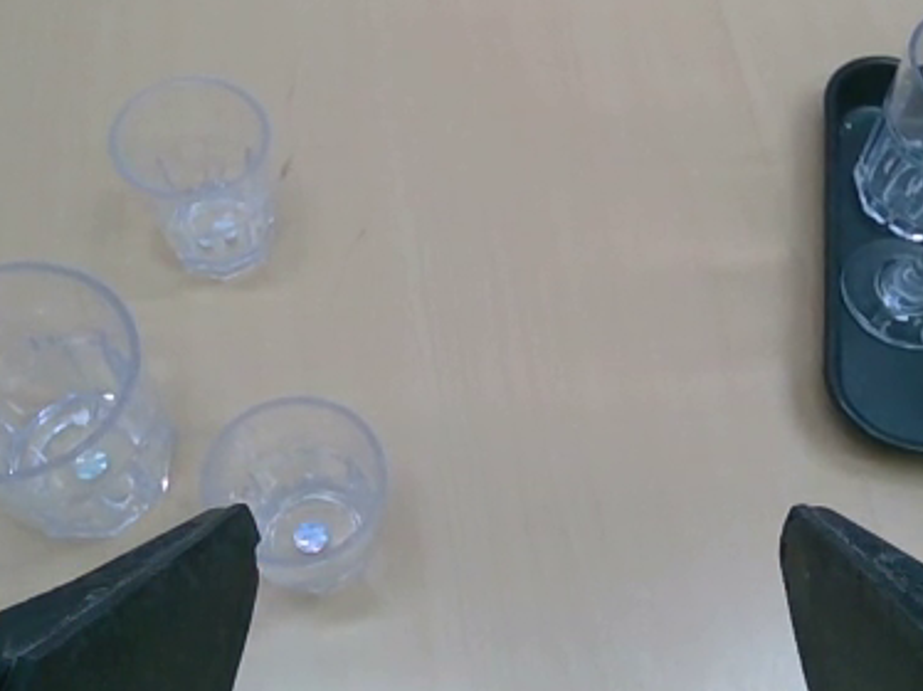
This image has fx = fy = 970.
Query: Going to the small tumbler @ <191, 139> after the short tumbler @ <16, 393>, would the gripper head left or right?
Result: right
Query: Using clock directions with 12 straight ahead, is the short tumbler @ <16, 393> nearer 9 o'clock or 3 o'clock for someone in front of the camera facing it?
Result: 3 o'clock
